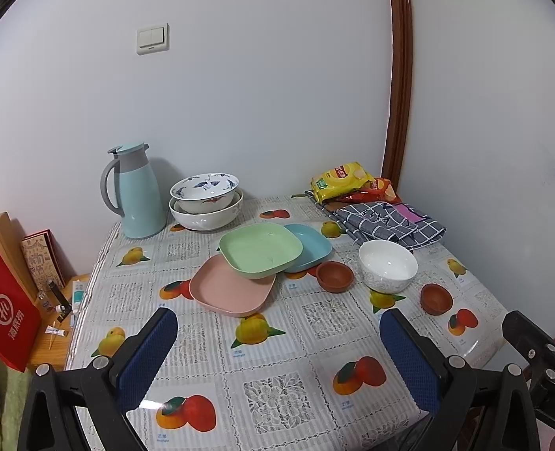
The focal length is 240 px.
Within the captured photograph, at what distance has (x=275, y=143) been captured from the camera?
70.9cm

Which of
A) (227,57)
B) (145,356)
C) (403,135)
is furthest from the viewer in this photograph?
(403,135)

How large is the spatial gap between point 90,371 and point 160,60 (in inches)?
27.32

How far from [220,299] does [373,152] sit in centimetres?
74.7

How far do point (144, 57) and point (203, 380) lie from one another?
731 millimetres

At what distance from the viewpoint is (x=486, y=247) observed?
49.9 cm

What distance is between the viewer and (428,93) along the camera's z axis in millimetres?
607

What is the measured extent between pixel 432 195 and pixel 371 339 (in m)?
0.598

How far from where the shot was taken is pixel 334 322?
364 millimetres

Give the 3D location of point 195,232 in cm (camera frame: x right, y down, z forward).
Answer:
(-20.5, 1.7, 58.4)

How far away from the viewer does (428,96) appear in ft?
2.000

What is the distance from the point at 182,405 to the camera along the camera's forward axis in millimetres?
234

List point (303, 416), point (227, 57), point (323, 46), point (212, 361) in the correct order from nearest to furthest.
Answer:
point (303, 416)
point (212, 361)
point (227, 57)
point (323, 46)

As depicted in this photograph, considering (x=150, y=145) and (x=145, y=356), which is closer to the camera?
(x=145, y=356)

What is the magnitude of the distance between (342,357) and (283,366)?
8.7 cm

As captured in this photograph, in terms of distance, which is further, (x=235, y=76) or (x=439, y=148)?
(x=439, y=148)

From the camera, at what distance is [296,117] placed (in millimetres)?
690

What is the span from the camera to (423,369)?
6.4 centimetres

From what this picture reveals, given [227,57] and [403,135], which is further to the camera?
[403,135]

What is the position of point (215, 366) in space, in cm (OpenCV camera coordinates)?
(-8.7, 19.6, 29.2)

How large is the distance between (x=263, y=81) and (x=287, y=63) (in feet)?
0.303

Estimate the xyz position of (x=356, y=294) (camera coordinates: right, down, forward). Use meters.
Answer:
(0.146, 0.126, 0.420)

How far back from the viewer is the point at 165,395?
0.792 ft
